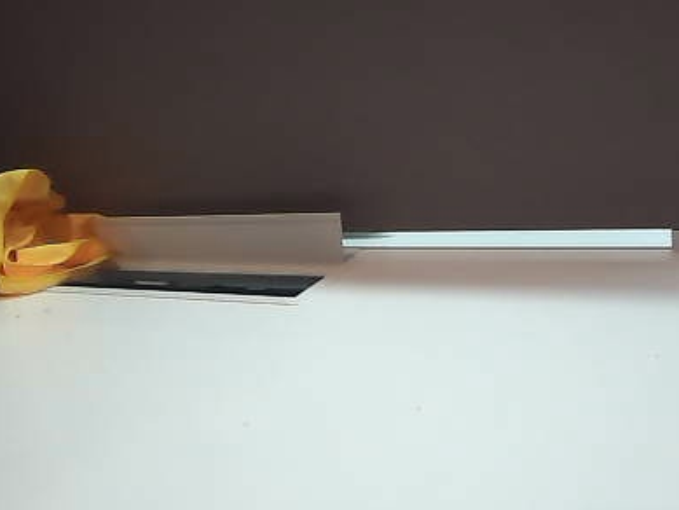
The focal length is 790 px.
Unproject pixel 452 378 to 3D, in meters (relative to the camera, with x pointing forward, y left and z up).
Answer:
(0.538, -0.078, -0.084)

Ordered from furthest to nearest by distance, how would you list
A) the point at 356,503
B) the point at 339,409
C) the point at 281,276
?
the point at 281,276, the point at 339,409, the point at 356,503

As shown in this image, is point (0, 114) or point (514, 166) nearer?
point (514, 166)

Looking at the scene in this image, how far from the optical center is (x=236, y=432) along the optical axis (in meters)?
0.522

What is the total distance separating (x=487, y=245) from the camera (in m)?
0.795

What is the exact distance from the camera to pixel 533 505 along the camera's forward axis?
15.49 inches

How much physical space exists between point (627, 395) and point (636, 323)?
10.4 cm

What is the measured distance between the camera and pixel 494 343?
580 mm

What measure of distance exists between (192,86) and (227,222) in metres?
0.151

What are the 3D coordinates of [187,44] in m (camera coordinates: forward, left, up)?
(0.862, 0.161, 0.222)

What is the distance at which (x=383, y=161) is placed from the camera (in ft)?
2.611

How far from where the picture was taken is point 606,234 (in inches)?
29.82

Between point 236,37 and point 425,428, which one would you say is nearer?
point 425,428

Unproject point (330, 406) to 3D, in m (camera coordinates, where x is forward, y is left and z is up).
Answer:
(0.534, 0.006, -0.103)

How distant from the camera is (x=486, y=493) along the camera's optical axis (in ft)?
1.346

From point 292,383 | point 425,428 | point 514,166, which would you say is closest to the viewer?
point 425,428

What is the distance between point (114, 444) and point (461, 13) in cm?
45.6

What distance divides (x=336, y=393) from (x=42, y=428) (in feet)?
0.729

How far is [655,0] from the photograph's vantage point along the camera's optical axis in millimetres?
625

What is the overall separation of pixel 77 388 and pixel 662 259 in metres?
0.498

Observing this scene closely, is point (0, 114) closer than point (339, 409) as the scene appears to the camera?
No

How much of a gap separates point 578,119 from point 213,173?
414 millimetres

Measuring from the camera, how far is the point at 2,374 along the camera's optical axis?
27.52 inches
